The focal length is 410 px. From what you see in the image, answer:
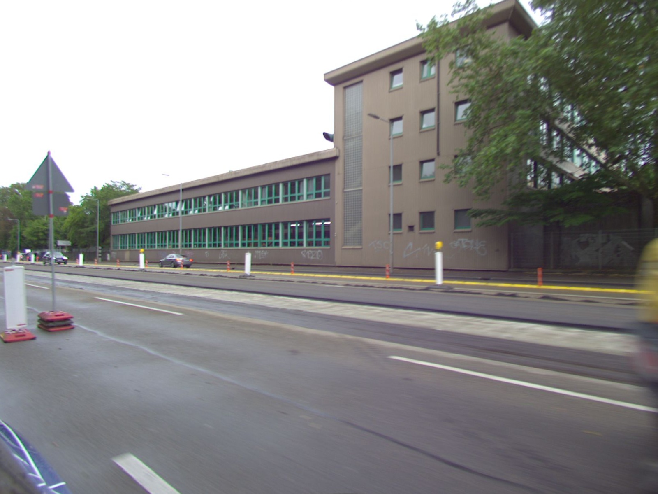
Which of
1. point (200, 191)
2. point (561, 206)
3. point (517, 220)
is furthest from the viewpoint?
point (200, 191)

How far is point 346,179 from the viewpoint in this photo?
3543 centimetres

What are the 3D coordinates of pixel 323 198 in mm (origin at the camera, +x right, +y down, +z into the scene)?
(-584, -5213, 45661)

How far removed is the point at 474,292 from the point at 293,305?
5846 millimetres

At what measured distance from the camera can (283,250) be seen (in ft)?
134

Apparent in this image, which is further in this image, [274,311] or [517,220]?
[517,220]

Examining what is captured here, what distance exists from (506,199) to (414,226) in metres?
8.27

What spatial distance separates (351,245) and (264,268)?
11066 mm

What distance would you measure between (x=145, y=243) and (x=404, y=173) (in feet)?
191

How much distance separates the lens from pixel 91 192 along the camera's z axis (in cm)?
7632

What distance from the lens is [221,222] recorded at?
4904 cm

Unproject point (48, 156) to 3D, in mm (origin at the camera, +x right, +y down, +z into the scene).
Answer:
(-5559, -1748, 8431)

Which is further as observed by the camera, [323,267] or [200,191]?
[200,191]

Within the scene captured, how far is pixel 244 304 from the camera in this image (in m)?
12.2

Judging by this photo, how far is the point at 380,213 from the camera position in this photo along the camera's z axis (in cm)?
3246

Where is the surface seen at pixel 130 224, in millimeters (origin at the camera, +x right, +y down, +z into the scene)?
(-32072, -3618, 68435)

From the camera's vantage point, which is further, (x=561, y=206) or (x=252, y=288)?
(x=561, y=206)

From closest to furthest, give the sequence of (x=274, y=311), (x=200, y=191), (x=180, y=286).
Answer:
(x=274, y=311) < (x=180, y=286) < (x=200, y=191)

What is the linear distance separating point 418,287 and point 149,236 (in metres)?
56.3

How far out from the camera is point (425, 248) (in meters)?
29.6

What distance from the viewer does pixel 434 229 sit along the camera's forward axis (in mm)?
32901

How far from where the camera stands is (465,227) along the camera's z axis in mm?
27602

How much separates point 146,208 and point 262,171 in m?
29.8
